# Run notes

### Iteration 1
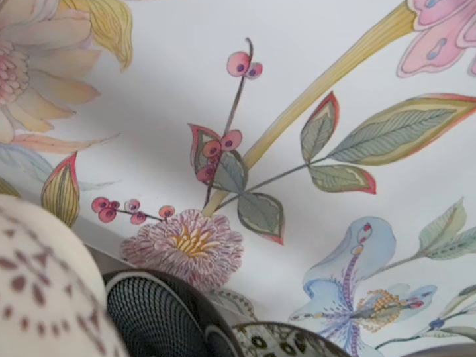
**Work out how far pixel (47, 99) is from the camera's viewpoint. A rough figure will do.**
Measured from the camera, pixel (47, 99) is 21cm away.


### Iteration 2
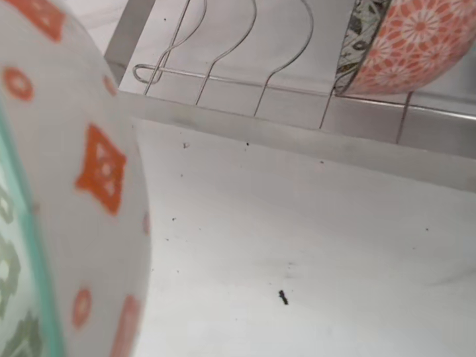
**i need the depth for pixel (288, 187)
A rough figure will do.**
The image puts pixel (288, 187) at a depth of 30cm.

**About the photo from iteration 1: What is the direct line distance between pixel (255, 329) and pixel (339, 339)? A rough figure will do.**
As the crow flies, pixel (255, 329) to pixel (339, 339) is 25cm.

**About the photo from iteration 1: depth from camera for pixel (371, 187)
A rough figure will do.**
Pixel (371, 187) appears at a camera distance of 32cm.


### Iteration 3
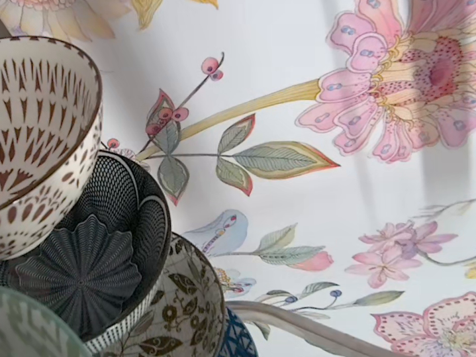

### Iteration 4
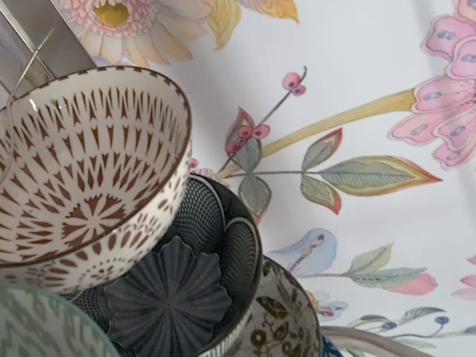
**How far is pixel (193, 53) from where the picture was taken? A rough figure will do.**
Pixel (193, 53) appears at a camera distance of 31cm.

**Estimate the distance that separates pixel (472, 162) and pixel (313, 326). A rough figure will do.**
The 3D distance between pixel (472, 162) and pixel (313, 326) comes to 19cm.

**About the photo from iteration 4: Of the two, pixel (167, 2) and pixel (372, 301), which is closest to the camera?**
Of pixel (167, 2) and pixel (372, 301), the lower depth value goes to pixel (167, 2).

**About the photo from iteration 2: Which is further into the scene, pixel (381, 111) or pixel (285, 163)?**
Given pixel (381, 111) and pixel (285, 163), the farther one from the lens is pixel (285, 163).

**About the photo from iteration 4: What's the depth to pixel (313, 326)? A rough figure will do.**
The camera is separated from pixel (313, 326) by 27cm.

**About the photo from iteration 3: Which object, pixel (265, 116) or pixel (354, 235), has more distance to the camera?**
Between pixel (265, 116) and pixel (354, 235), the greater distance from the camera belongs to pixel (354, 235).

